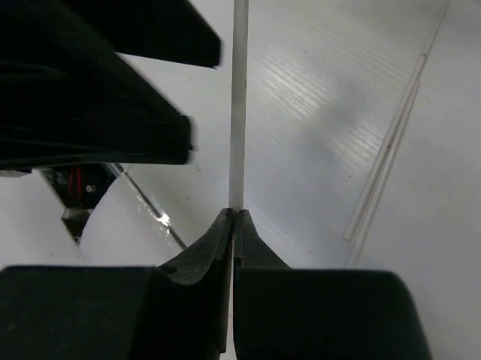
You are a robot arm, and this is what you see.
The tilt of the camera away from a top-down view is 27 deg.
